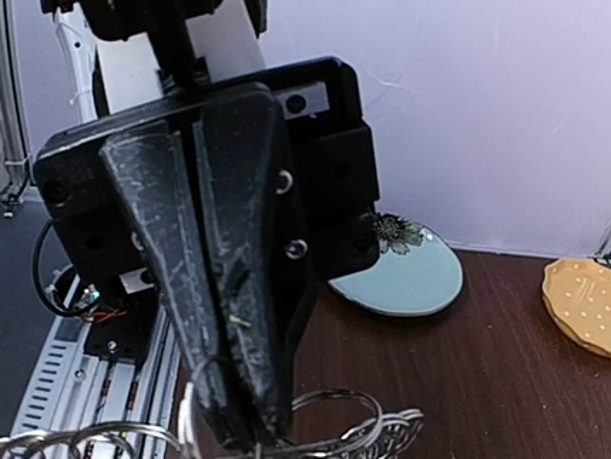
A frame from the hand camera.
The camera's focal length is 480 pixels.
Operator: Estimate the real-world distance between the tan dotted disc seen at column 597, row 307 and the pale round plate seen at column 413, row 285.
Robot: 29.0 centimeters
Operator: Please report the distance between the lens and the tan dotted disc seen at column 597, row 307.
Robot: 61.3 centimeters
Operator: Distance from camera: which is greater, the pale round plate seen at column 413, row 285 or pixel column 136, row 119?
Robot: the pale round plate seen at column 413, row 285
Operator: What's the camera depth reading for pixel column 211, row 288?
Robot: 8.7 centimeters
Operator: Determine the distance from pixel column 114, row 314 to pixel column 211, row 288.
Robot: 46.5 centimeters
